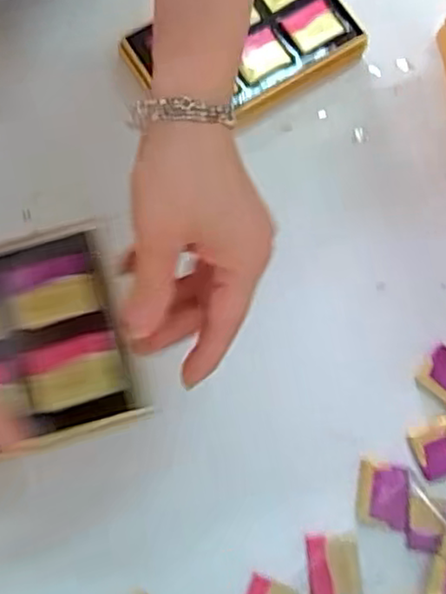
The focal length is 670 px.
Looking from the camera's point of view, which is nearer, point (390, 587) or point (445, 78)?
point (390, 587)

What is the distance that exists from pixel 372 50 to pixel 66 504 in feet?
1.382

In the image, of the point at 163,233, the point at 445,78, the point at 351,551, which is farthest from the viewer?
the point at 445,78

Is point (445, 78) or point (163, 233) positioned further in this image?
point (445, 78)

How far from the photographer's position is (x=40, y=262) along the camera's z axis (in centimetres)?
34.3

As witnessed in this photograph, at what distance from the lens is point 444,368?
1.651 ft

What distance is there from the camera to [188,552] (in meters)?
0.486

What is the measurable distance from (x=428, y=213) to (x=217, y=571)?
0.956 feet

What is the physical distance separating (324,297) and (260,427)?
10.4cm

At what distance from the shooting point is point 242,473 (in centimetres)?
49.9

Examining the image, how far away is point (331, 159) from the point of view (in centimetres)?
52.5

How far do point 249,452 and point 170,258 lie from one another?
22.6 cm

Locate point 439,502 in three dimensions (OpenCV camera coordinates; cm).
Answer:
(14.0, 13.1, 48.7)

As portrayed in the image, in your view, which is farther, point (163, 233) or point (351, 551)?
point (351, 551)

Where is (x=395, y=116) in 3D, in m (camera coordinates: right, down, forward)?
(0.136, -0.145, 0.530)

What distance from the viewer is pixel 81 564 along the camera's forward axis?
478mm

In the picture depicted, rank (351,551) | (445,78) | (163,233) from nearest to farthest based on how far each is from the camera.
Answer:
(163,233)
(351,551)
(445,78)

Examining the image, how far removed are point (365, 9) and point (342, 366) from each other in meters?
0.294

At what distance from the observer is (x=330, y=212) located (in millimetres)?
520

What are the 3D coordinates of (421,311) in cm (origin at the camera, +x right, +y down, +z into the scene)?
(14.1, 0.7, 50.8)

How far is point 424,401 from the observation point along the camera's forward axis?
49.9 centimetres

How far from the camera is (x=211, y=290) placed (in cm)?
33.7

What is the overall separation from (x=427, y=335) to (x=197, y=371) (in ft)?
0.743
